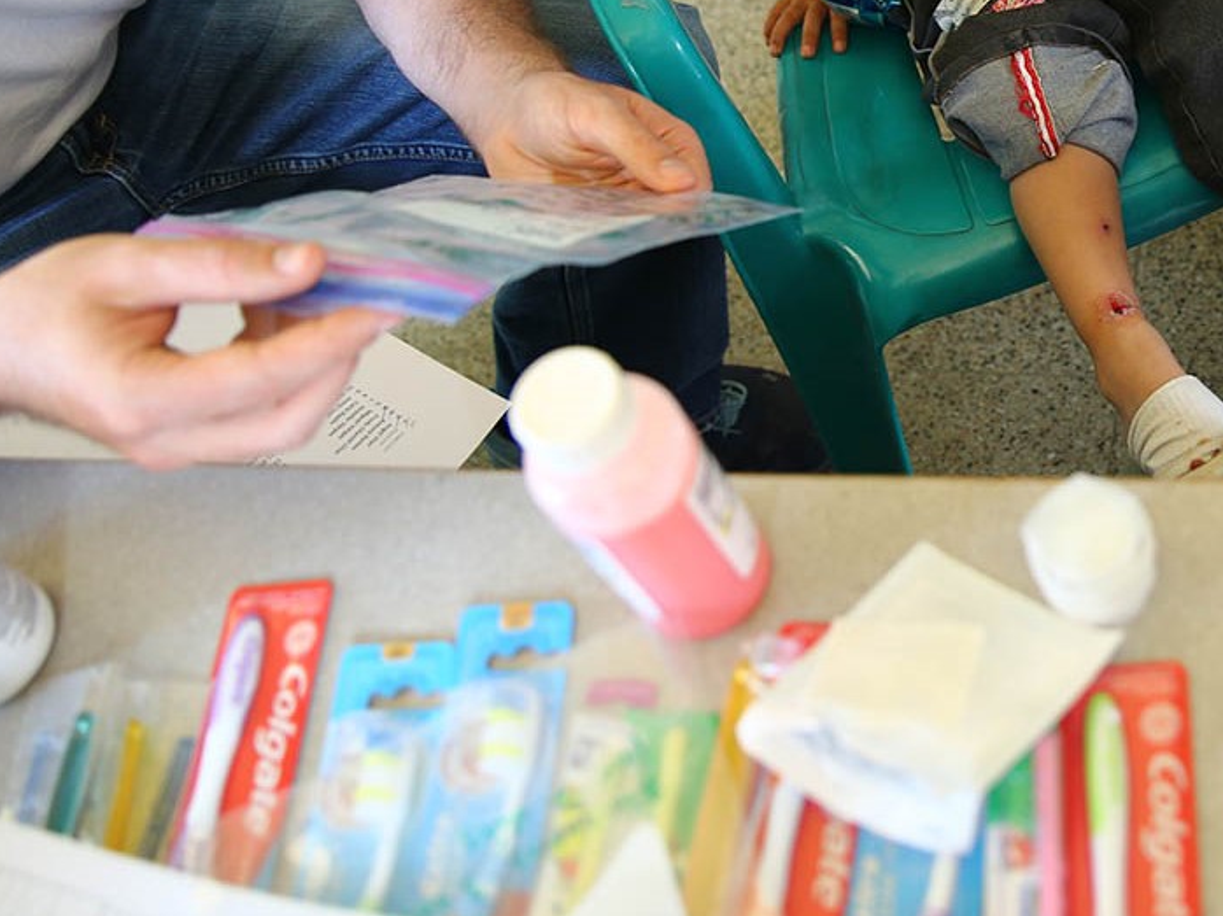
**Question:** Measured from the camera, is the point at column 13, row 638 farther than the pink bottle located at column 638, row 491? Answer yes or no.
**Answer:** yes

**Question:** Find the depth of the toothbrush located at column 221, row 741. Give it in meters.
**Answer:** 0.701

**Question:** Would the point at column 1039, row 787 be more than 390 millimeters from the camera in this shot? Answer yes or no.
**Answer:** yes

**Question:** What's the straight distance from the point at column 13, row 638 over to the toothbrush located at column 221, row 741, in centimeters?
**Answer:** 10.8

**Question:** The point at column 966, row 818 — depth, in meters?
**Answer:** 0.628

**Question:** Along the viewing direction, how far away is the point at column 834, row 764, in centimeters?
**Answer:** 64.3

